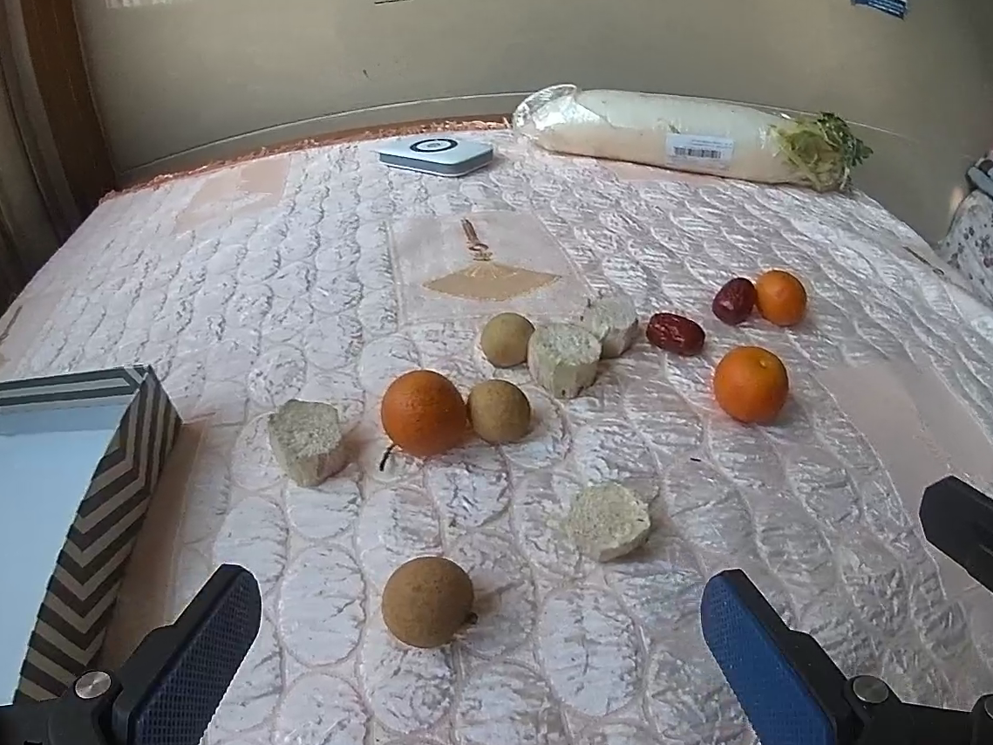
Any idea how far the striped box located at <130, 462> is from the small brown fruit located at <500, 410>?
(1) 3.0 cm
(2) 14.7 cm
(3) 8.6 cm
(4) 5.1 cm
(2) 14.7 cm

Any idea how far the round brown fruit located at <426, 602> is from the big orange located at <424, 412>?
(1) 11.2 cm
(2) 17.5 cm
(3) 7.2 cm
(3) 7.2 cm

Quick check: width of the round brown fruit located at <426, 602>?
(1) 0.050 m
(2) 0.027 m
(2) 0.027 m

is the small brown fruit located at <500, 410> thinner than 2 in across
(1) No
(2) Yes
(2) Yes

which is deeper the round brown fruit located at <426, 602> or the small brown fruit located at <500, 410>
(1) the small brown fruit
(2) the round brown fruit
(1) the small brown fruit

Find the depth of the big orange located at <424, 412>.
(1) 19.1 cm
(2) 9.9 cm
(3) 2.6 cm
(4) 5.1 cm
(1) 19.1 cm

